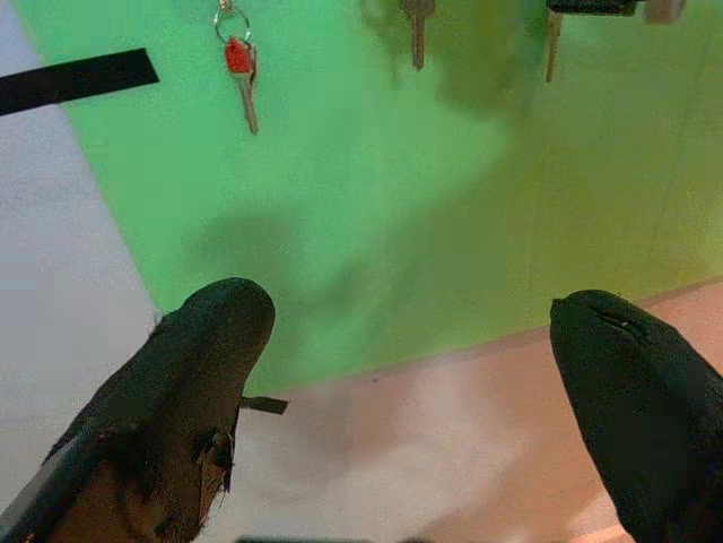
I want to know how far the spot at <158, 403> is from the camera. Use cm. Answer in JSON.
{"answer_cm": 6.1}
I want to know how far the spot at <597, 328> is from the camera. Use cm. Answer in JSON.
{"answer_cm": 8.4}
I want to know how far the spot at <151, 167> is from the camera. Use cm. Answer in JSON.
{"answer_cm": 25.8}
